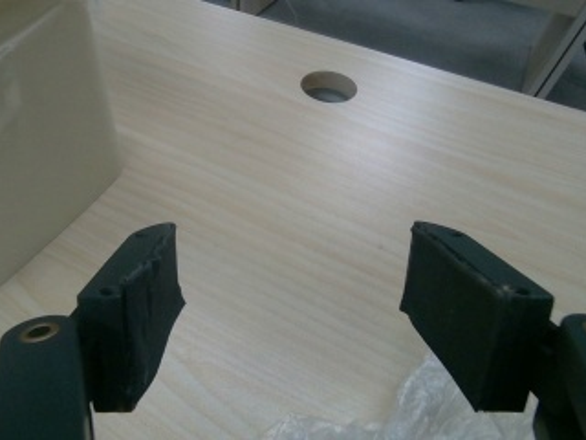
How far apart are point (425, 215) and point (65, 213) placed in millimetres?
229

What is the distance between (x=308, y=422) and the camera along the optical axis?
0.609 ft

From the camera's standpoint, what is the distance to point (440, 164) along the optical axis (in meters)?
0.31

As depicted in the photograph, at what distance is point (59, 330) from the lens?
0.06 metres

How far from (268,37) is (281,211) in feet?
0.76

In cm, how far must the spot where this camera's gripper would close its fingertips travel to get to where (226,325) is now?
11.4

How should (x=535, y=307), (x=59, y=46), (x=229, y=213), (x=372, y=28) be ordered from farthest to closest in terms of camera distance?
1. (x=372, y=28)
2. (x=229, y=213)
3. (x=59, y=46)
4. (x=535, y=307)

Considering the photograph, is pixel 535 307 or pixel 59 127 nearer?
pixel 535 307

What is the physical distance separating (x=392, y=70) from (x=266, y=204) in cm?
20.9

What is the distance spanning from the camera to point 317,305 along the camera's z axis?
0.22m

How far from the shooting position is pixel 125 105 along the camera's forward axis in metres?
0.31

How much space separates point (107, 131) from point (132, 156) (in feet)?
0.14

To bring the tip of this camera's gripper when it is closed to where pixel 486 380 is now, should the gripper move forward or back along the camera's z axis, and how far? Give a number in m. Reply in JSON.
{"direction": "back", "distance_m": 0.039}

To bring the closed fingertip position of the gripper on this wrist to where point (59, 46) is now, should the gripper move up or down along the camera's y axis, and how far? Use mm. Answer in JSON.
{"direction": "up", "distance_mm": 88}

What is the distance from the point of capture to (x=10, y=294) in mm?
204

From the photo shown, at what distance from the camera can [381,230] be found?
261 millimetres

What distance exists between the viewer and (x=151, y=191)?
10.22 inches

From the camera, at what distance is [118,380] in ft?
0.22

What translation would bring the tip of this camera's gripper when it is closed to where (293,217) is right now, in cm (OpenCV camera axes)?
(0.2, -0.8, 14.7)

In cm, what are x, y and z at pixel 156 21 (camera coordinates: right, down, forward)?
(-14.3, -20.9, 40.5)

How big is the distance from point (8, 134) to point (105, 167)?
7.6 centimetres

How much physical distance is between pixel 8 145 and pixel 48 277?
0.258 feet

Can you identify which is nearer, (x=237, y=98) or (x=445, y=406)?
(x=445, y=406)

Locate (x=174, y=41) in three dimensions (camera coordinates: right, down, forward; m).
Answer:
(-0.117, -0.176, 0.382)

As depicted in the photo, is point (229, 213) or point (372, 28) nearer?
point (229, 213)

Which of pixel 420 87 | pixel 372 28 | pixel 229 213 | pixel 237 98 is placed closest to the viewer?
pixel 229 213

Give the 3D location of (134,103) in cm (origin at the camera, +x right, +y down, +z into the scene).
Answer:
(-13.0, -9.5, 31.5)
